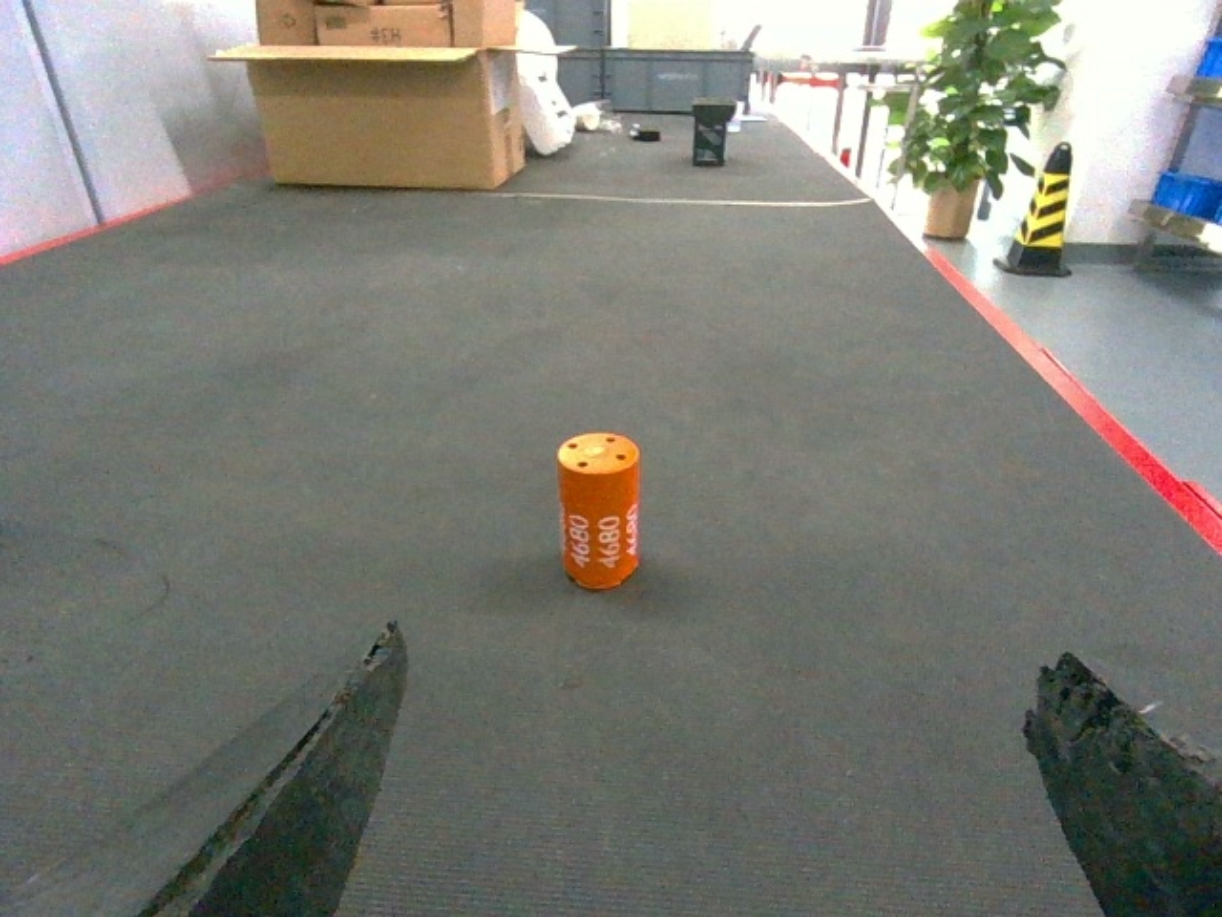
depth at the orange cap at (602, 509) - 41.5 cm
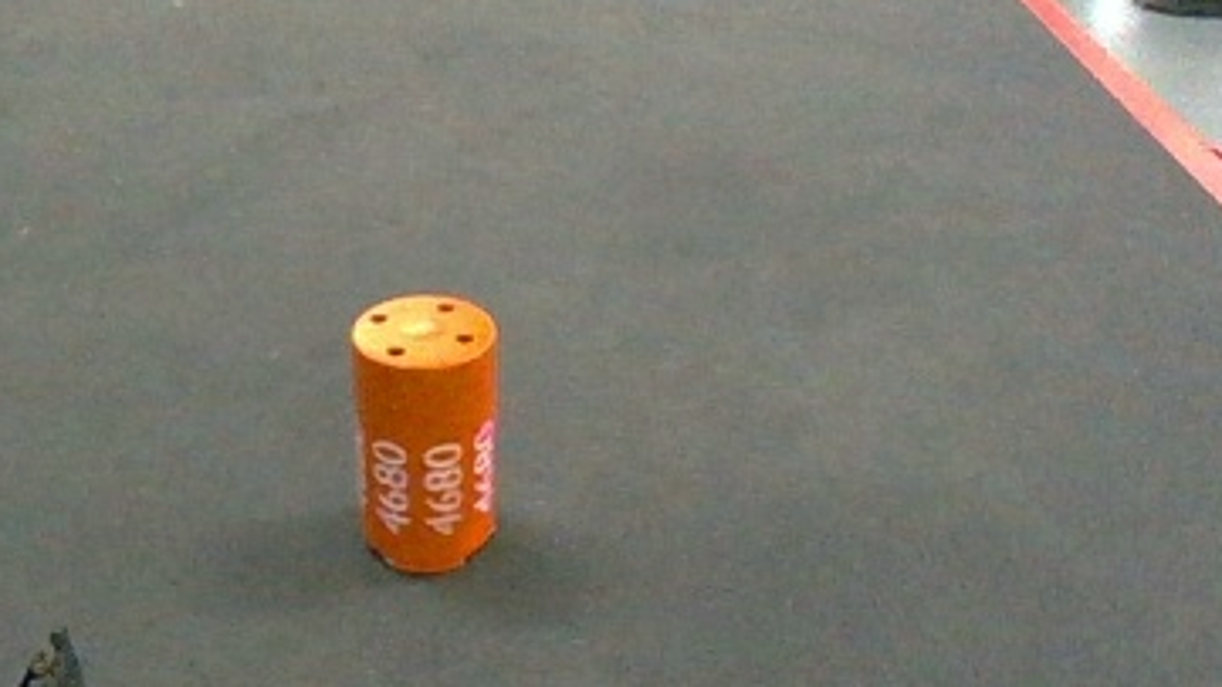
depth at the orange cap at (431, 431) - 41.4 cm
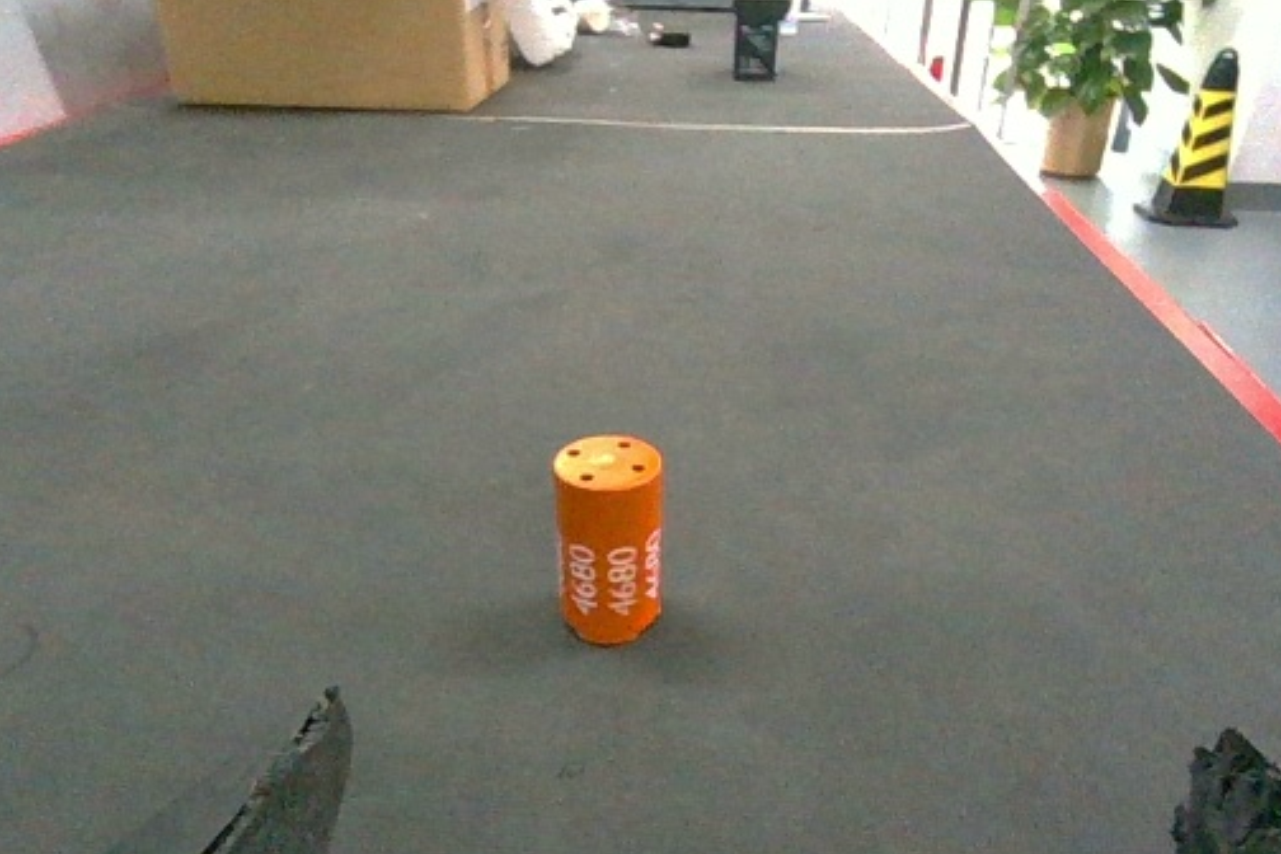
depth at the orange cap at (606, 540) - 41.5 cm
